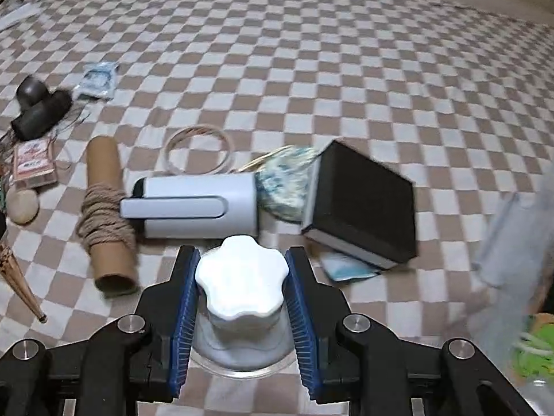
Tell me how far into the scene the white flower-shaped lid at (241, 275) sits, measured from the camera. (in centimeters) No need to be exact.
10 cm.
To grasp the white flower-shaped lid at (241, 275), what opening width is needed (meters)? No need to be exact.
0.03 m.
